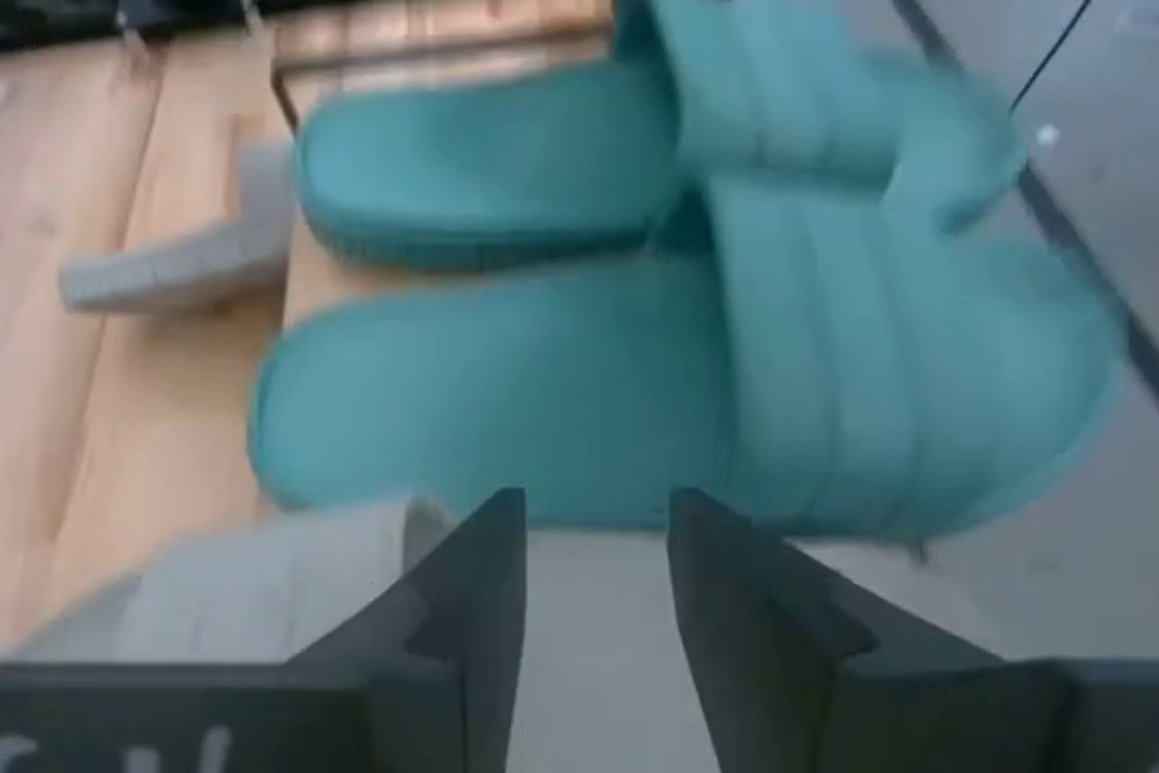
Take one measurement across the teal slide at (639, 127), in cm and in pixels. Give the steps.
Real size ≈ 25.1 cm
Opposite edges: (295, 158), (992, 96)
Apparent size = √((992 − 295)² + (158 − 96)²) = 700 px
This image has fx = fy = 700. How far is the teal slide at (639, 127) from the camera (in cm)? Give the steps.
Distance from the camera = focal length × real size ÷ apparent size = 700 × 25.1 ÷ 700 = 25.1 cm
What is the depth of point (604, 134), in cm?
26.1
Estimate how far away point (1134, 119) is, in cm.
172.1
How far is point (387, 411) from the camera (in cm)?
21.0
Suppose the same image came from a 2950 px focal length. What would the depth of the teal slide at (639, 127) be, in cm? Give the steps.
Distance from the camera = focal length × real size ÷ apparent size = 2950 × 25.1 ÷ 700 = 105.8 cm
